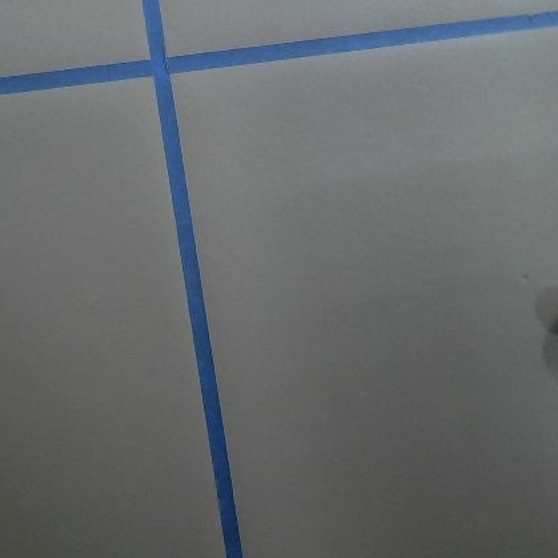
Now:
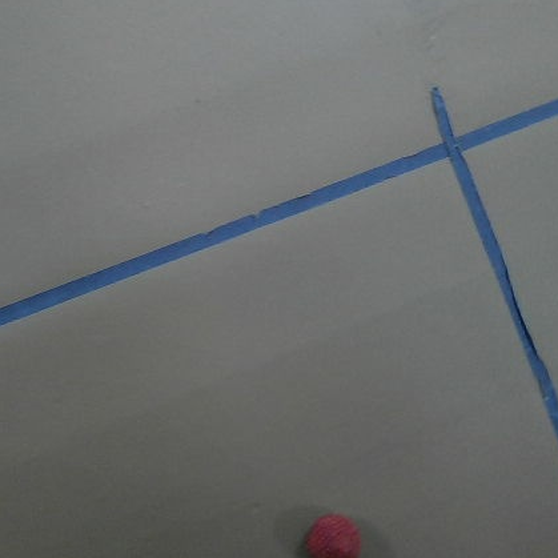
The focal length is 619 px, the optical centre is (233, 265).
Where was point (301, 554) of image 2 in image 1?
[555, 328]
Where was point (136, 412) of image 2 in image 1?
[437, 163]
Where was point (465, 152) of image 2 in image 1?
out of view
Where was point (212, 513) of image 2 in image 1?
[485, 271]
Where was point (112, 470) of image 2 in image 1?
[405, 211]
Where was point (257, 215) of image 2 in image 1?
out of view
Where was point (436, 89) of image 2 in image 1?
out of view
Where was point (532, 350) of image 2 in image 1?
out of view
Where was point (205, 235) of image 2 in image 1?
[532, 17]
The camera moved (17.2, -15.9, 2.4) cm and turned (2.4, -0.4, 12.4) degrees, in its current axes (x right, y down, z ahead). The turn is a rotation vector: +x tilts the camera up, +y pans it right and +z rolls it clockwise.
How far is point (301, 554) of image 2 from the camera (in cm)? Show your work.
Same point in image 1: (555, 328)
Lens distortion: small
Without the rotation = (555, 328) rotated by (-2.4, 0.4, -12.4) degrees = (570, 283)
Disparity in y = 283 − 554 = -271 px
Pixels from centre = 283 − 265 = 18 px
Depth = (focal length × move down − pixels from centre × move ahead) / disparity = (619 × (-15.9) − 18 × 2.4) / (-271) = (-9842.1 − 43.2) / (-271) = -9885.3 / (-271) = 36.5 cm
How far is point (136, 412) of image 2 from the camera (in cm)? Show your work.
Same point in image 1: (437, 163)
Lens distortion: small
Without the rotation = (437, 163) rotated by (-2.4, 0.4, -12.4) degrees = (416, 148)
Disparity in x = 416 − 136 = 280 px
Pixels from centre = 416 − 233 = 183 px
Depth = (focal length × move right − pixels from centre × move ahead) / disparity = (619 × 17.2 − 183 × 2.4) / 280 = (10646.8 − 439.2) / 280 = 10207.6 / 280 = 36.5 cm
